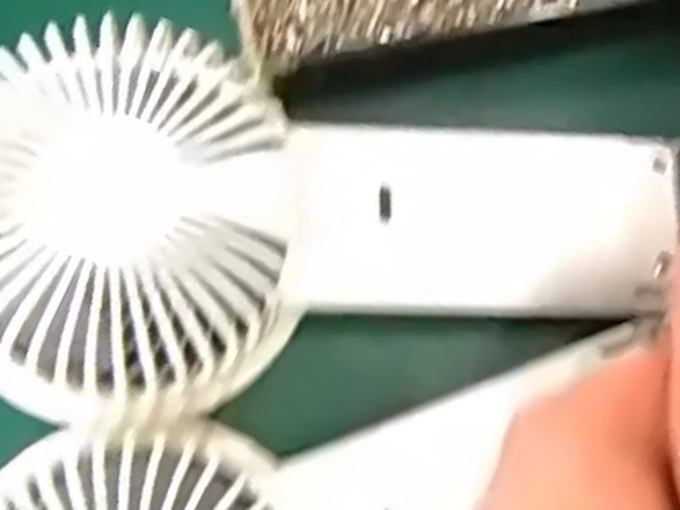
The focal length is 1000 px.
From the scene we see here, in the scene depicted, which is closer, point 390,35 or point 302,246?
point 302,246

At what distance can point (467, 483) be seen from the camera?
0.672 feet

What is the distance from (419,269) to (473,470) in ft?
0.14

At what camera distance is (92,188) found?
0.657 ft

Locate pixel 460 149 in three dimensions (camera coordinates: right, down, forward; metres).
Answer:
(0.027, -0.024, 0.226)

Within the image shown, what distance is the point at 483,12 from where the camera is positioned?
9.47 inches

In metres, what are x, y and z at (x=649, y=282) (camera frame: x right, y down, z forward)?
(0.067, 0.006, 0.223)

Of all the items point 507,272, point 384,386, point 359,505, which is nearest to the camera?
point 359,505

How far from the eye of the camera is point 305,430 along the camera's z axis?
0.780 ft

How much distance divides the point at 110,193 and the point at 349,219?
0.164 feet

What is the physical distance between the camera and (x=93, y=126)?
20.3 centimetres

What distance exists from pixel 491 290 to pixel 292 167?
0.05 meters

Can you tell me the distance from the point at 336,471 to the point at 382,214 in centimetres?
5.5

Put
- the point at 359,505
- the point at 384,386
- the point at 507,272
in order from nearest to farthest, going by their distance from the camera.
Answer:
the point at 359,505 → the point at 507,272 → the point at 384,386

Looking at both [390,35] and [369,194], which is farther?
[390,35]

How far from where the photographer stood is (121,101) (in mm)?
205

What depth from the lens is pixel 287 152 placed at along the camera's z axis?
8.28 inches

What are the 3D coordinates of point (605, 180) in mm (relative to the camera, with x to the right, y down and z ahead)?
(58, -16, 225)

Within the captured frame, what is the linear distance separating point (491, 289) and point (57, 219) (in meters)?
0.09

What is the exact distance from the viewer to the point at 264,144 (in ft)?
0.69

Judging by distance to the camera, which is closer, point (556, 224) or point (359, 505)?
point (359, 505)

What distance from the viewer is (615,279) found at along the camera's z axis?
0.22 meters

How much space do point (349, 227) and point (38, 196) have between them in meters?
0.06
